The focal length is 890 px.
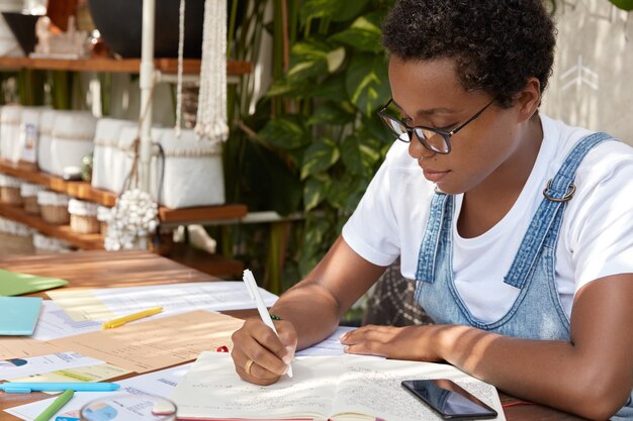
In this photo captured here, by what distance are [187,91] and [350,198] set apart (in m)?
0.66

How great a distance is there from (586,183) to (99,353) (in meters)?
0.75

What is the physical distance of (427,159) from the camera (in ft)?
4.30

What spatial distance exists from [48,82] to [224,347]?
344 centimetres

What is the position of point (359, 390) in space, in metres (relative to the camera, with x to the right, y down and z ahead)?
(0.05, 0.22, 1.11)

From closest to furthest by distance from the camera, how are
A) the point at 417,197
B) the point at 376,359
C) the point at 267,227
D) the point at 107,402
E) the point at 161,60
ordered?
the point at 107,402 → the point at 376,359 → the point at 417,197 → the point at 161,60 → the point at 267,227

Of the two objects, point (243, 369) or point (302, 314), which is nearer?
point (243, 369)

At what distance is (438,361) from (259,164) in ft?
5.98

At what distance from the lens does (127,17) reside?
8.88 ft

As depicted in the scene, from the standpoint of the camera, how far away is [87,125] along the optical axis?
3.15 meters

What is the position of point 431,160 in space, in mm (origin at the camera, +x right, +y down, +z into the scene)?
(169, -74, 1309)

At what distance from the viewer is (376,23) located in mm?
2592

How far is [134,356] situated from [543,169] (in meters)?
0.69

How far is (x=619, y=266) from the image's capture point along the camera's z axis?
3.96 feet

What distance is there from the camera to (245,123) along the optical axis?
311 centimetres

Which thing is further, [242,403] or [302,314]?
[302,314]

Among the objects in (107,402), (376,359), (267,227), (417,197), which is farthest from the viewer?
(267,227)

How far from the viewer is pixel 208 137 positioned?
2535mm

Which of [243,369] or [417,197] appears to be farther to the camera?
[417,197]

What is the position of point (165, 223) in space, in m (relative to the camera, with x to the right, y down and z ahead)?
(-0.45, 0.04, 2.68)

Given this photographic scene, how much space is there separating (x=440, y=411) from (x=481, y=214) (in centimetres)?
51

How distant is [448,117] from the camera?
50.3 inches

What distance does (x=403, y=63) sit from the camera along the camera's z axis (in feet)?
4.24
